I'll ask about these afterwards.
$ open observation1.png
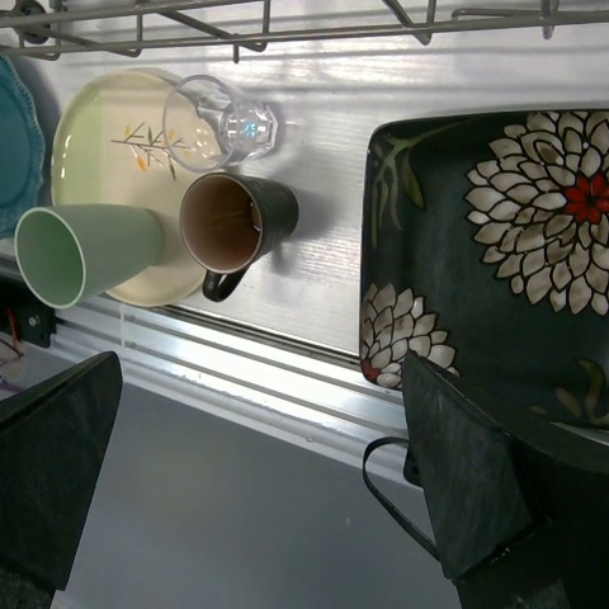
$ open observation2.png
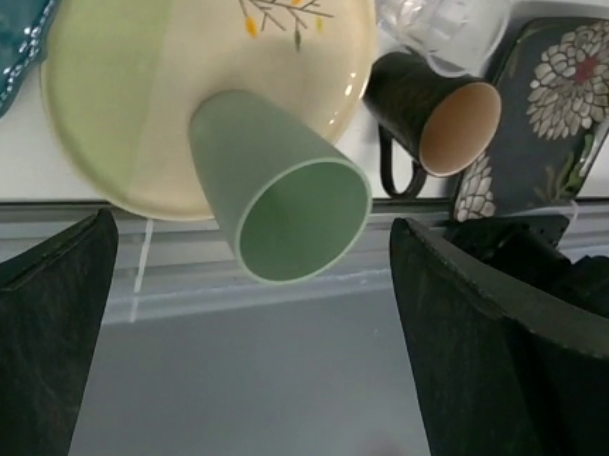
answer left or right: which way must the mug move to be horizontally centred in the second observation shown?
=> Left.
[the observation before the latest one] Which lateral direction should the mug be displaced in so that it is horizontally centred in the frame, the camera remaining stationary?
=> Right.
